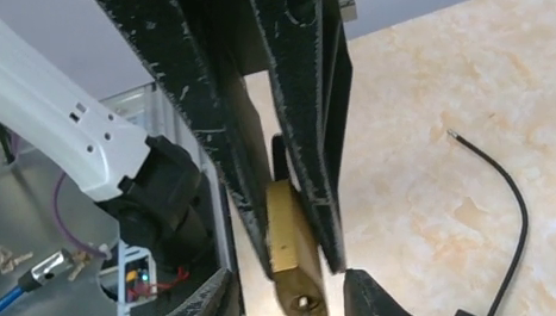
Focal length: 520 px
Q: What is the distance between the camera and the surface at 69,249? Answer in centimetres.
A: 61.5 cm
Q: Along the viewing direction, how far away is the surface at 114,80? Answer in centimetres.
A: 77.9 cm
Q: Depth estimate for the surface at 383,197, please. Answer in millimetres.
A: 546 mm
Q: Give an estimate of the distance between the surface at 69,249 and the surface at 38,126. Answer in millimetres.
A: 250 mm
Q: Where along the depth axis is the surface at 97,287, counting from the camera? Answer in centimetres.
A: 56.8 cm
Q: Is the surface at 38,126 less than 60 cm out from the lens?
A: yes
